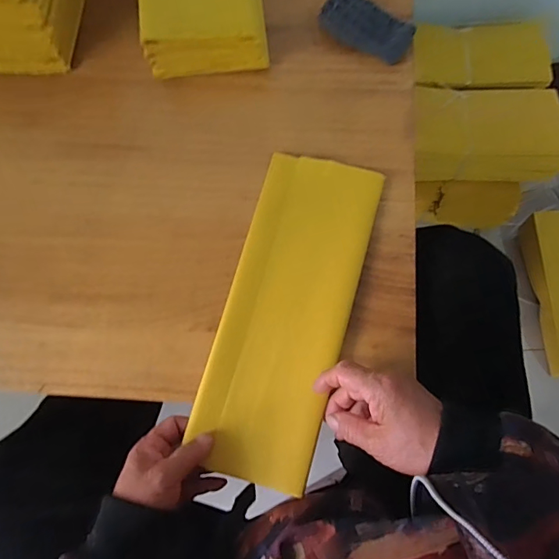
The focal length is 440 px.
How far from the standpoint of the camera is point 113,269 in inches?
18.10

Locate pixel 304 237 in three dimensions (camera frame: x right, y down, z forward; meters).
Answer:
(0.026, -0.042, 0.445)

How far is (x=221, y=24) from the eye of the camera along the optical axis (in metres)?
0.480

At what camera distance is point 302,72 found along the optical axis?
51.3 centimetres

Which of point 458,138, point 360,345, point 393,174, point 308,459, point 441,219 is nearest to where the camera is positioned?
point 308,459

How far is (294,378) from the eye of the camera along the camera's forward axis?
1.311ft

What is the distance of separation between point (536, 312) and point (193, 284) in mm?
738

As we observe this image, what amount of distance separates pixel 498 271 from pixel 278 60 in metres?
0.350

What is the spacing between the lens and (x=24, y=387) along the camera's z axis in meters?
0.423

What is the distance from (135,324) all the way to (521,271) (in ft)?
2.755

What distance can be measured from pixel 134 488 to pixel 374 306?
0.857ft

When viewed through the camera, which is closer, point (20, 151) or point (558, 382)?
point (20, 151)

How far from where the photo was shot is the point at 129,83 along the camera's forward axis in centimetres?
52.6

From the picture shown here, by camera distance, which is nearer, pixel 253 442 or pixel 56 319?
pixel 253 442

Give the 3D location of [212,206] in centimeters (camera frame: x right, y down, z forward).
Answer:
(-7.1, -7.8, 47.9)

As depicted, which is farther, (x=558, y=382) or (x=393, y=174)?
(x=558, y=382)

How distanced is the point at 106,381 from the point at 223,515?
21.1cm

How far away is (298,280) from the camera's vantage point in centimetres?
43.0

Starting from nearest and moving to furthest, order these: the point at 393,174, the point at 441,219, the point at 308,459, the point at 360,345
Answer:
the point at 308,459
the point at 360,345
the point at 393,174
the point at 441,219

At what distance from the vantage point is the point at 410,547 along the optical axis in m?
0.266

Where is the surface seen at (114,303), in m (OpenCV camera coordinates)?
(-0.163, 0.024, 0.449)

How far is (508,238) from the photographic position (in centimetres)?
95.1

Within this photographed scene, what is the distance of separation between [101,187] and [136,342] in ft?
0.576
